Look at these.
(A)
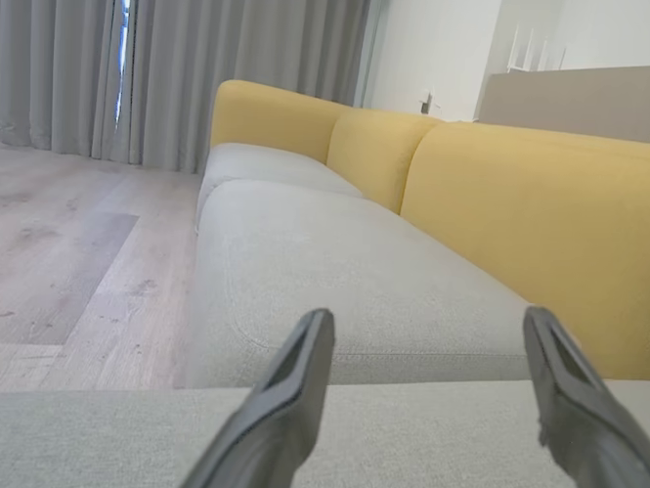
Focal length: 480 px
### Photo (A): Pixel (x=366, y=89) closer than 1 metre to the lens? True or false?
False.

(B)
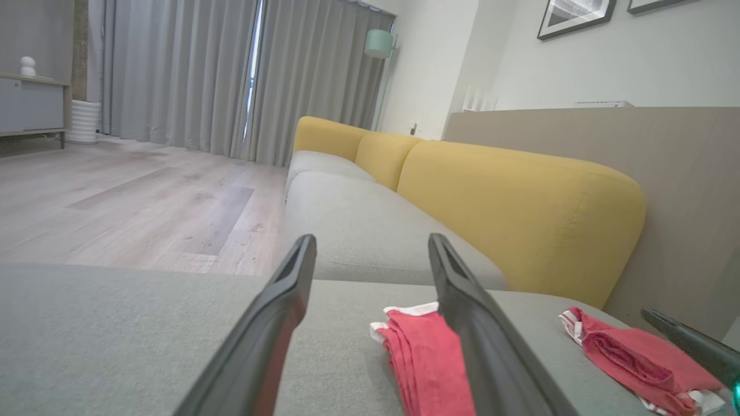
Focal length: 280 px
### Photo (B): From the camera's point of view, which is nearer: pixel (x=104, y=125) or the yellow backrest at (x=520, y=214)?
The yellow backrest at (x=520, y=214).

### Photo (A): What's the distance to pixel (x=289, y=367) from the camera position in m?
0.1 metres.

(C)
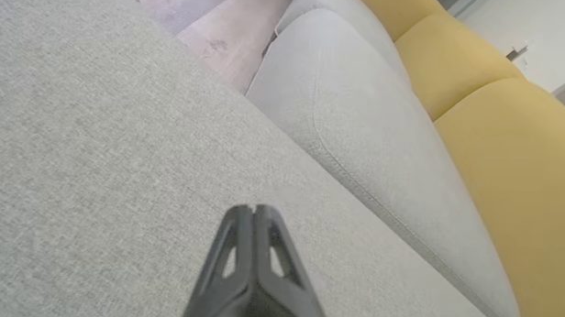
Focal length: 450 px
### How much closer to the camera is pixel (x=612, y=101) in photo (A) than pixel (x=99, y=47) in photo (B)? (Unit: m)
1.5 metres.

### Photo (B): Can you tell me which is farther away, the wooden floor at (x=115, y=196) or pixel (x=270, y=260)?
The wooden floor at (x=115, y=196).

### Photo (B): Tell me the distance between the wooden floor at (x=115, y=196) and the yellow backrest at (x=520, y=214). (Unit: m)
1.9 metres.

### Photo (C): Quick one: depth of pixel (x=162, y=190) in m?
0.2 metres.

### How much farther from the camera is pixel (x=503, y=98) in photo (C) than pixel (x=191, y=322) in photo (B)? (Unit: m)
1.2 metres.

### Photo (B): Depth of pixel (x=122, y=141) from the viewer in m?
2.8 metres.

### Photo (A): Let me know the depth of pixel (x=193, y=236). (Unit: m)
2.1 metres.

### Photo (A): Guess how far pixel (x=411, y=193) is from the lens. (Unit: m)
1.6 metres.

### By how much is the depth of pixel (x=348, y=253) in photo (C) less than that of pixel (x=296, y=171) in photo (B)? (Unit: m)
1.4 metres.

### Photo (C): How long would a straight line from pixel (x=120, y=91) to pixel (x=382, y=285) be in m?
0.2 metres.

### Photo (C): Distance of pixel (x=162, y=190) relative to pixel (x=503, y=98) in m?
1.5 metres.

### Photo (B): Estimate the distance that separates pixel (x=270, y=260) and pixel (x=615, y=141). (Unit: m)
1.3 metres.

